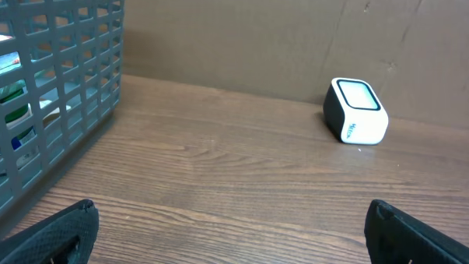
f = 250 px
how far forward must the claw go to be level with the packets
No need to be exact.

0.13 m.

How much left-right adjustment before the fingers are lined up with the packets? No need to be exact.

0.18 m to the left.

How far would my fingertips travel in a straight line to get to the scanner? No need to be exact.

0.44 m.

